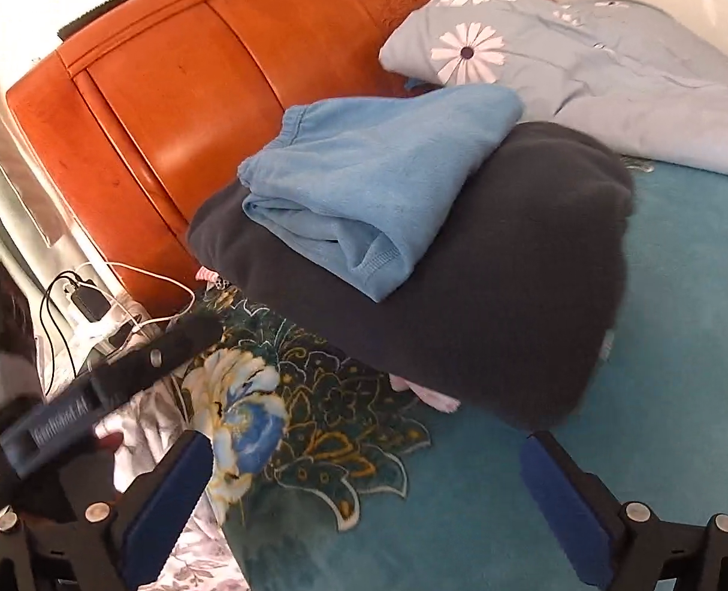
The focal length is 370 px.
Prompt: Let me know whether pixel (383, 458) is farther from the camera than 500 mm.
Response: No.

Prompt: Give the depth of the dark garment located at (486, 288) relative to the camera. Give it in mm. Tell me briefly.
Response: It's 158 mm away.

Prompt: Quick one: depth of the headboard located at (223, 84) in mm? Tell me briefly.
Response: Roughly 567 mm from the viewpoint.

